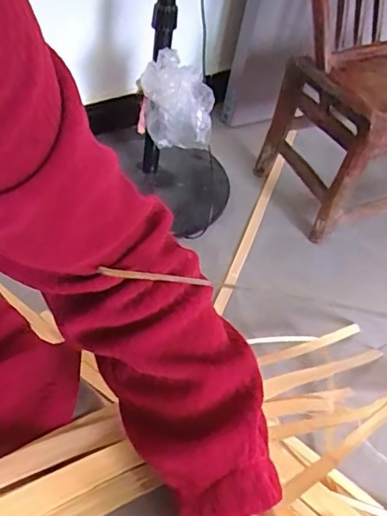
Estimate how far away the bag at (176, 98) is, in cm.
101.6
